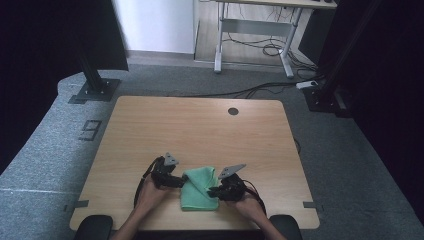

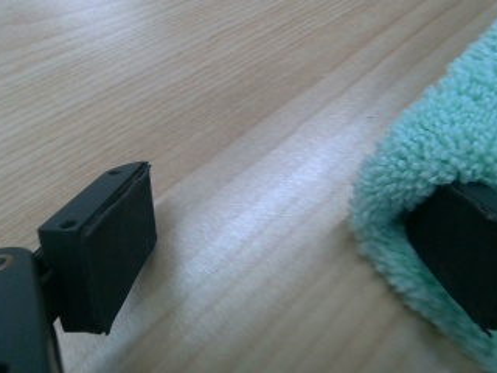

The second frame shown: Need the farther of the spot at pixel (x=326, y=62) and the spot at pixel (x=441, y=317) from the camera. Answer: the spot at pixel (x=326, y=62)
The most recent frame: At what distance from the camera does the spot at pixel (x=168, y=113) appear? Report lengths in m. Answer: roughly 0.124 metres
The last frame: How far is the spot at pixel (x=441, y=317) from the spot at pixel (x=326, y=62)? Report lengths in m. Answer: roughly 0.100 metres
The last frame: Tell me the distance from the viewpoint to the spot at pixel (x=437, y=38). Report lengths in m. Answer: roughly 0.141 metres
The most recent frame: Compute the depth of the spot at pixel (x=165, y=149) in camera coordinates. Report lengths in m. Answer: roughly 0.118 metres
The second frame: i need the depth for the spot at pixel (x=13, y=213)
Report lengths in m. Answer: roughly 0.108 metres
